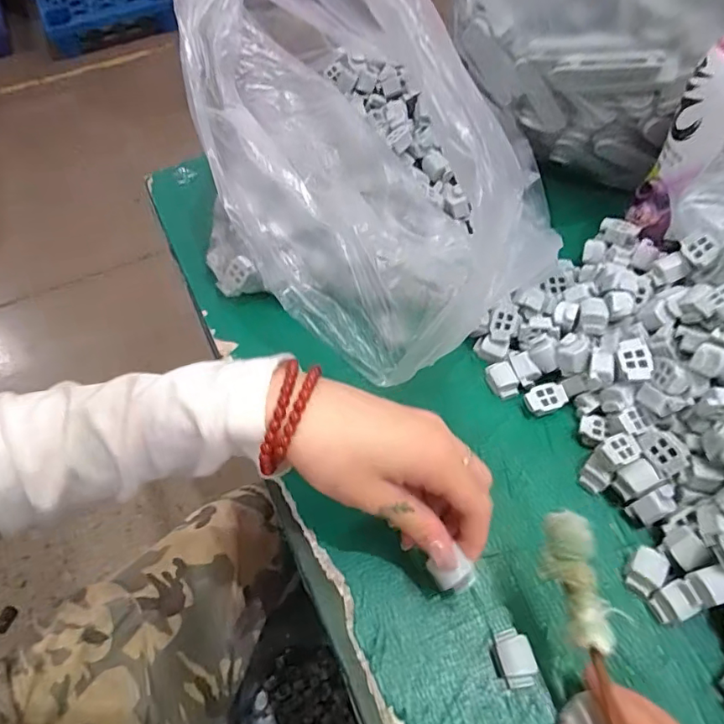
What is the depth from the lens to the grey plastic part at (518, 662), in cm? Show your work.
Edges: (504, 630), (523, 688)
True size across the line of sight ~ 3.2 cm
Size in pixels = sqrt((523 - 504)**2 + (688 - 630)**2) = 61 px
Focal length ~ 540 px
Depth = focal length * true size / size in pixels = 540 * 3.2 / 61 = 28.3 cm
